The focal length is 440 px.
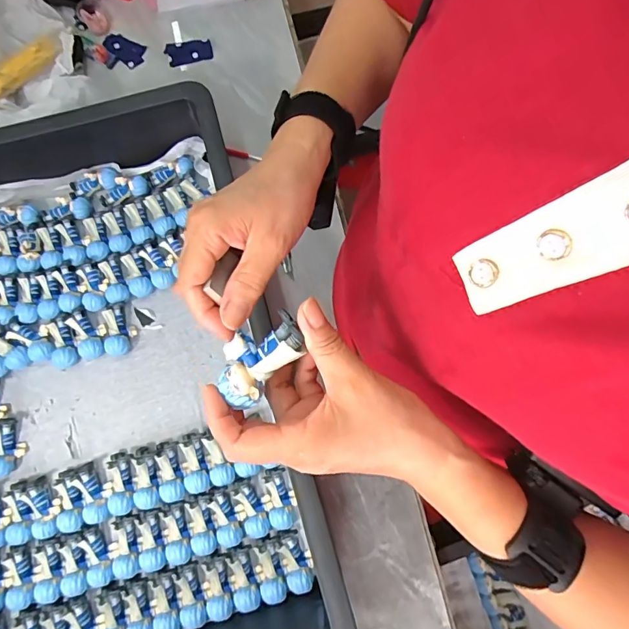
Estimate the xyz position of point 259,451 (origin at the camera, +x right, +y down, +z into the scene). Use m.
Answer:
(-0.029, 0.070, 0.236)

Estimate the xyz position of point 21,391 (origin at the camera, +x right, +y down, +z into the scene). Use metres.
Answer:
(-0.347, 0.089, 0.513)

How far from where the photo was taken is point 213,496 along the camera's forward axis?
490mm

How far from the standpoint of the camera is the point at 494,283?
195 mm

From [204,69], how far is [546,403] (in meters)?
0.57

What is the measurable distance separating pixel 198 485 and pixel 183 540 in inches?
2.15

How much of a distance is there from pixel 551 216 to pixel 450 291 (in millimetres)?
56

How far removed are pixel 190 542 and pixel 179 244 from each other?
13.01 inches

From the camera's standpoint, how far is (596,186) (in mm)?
160

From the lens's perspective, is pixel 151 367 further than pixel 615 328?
Yes

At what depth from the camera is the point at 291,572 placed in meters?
0.48

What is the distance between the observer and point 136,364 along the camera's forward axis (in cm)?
52.0

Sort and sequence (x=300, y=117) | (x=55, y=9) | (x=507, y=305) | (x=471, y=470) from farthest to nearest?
(x=55, y=9)
(x=300, y=117)
(x=471, y=470)
(x=507, y=305)

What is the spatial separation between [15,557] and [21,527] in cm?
2.9

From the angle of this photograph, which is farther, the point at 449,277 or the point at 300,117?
the point at 300,117

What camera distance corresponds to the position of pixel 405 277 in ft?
0.83

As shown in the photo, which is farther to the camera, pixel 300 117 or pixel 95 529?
pixel 95 529

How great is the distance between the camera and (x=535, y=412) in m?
0.20

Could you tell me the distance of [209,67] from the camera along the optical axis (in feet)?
1.82

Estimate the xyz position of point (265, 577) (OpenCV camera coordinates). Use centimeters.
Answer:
(-5.2, 27.2, 48.3)

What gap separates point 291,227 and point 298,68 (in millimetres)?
430

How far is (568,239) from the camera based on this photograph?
0.565 feet

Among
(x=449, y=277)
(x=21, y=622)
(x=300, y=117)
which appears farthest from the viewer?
(x=21, y=622)
